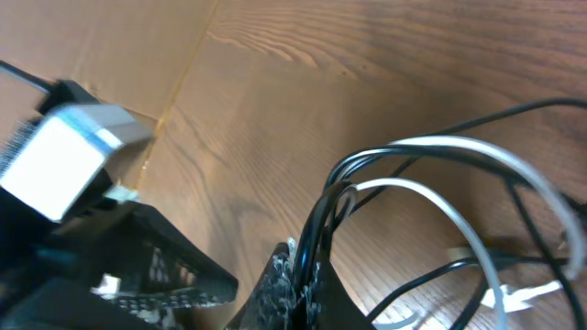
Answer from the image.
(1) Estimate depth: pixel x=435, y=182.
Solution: Roughly 22 cm.
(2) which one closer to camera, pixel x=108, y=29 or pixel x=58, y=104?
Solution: Pixel x=58, y=104.
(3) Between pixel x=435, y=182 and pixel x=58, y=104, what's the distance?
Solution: Roughly 24 cm.
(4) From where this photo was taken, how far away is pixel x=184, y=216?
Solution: Roughly 53 cm.
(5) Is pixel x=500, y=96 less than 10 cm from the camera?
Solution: No.
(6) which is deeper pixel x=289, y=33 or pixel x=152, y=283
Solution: Pixel x=289, y=33.
